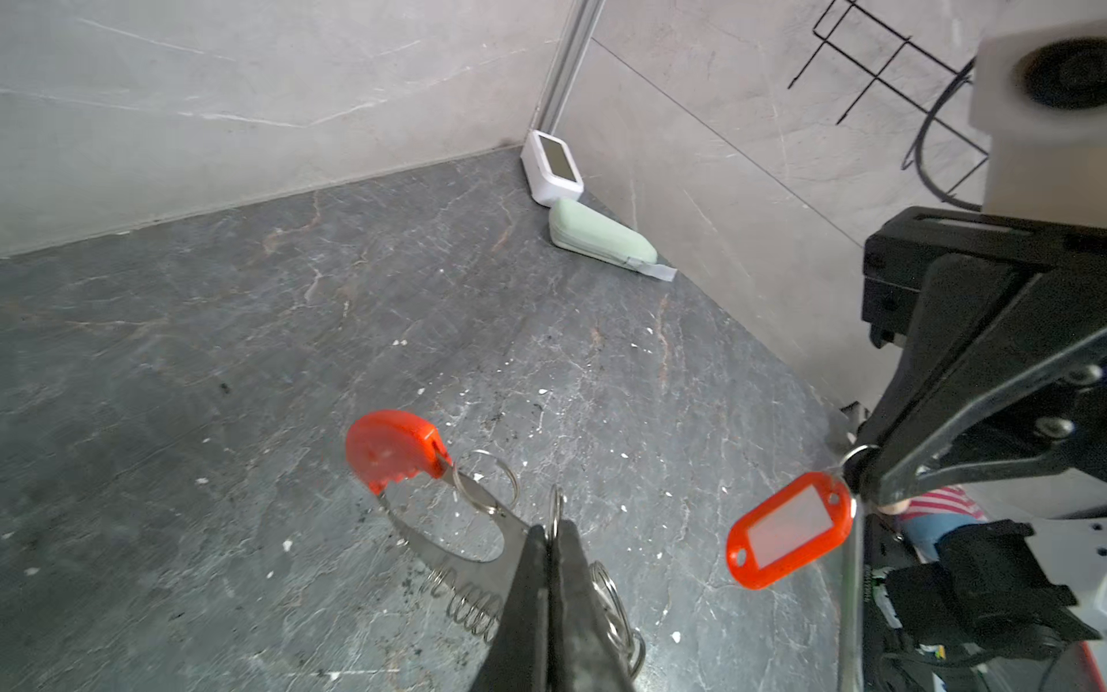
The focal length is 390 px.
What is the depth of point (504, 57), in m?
0.575
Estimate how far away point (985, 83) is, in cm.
10.1
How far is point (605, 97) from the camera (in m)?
0.679
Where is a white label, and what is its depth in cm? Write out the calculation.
Pixel: (790, 537)
Edge pixels: (751, 548), (823, 505)
Size in pixels = sqrt((823 - 751)**2 + (548 - 505)**2) = 84 px
Physical size ~ 2.5 cm
Distance = focal length * physical size / size in pixels = 390 * 2.5 / 84 = 11.6 cm
